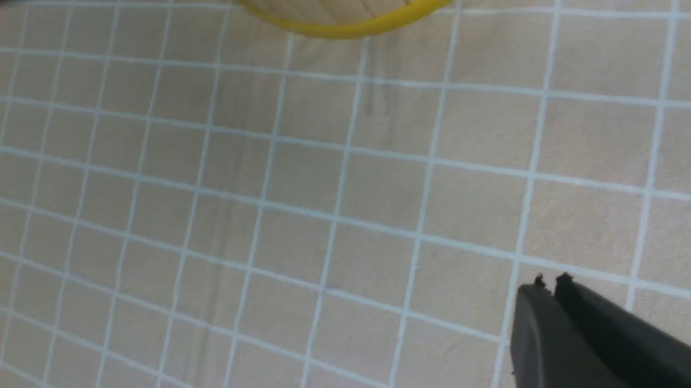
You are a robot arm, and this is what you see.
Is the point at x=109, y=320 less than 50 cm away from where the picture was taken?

yes

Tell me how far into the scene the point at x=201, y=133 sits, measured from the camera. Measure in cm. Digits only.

31.9

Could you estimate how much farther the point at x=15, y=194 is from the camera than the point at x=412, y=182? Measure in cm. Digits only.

10.8

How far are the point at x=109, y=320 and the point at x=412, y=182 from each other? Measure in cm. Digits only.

22.5

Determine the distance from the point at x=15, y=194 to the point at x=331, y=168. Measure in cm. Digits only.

25.8

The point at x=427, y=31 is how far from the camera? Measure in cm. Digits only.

26.9

